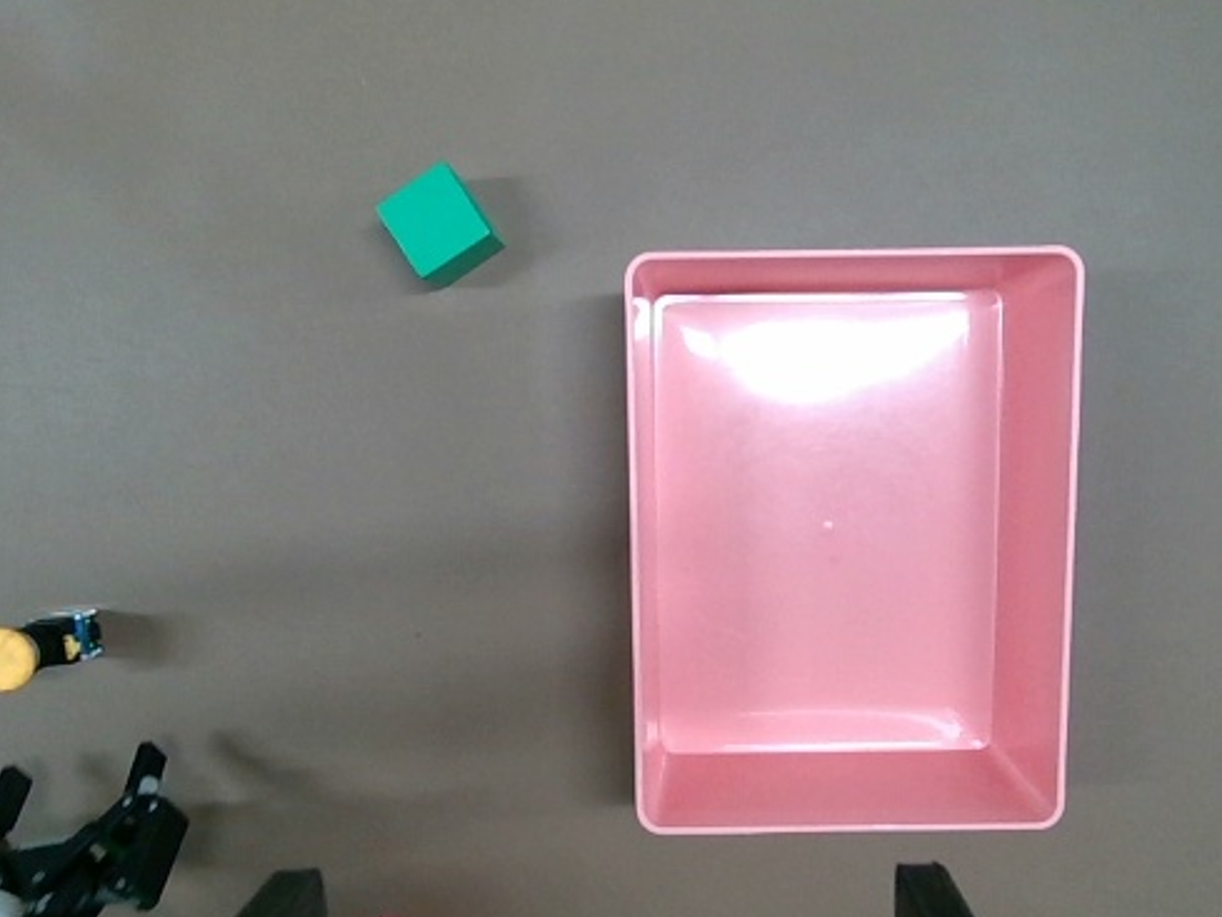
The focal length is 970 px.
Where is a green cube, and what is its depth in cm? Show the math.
Location: (433, 218)
Opposite edges: (411, 184), (469, 271)
Size in pixels = sqrt((469 - 411)^2 + (271 - 184)^2) = 105 px
Real size: about 5.9 cm
Depth = focal length * real size / size in pixels = 970 * 5.9 / 105 = 54.5 cm
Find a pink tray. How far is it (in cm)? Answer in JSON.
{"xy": [855, 418], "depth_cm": 61.3}
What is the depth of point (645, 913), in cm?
66.2
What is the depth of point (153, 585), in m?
0.637
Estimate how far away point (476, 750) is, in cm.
64.9
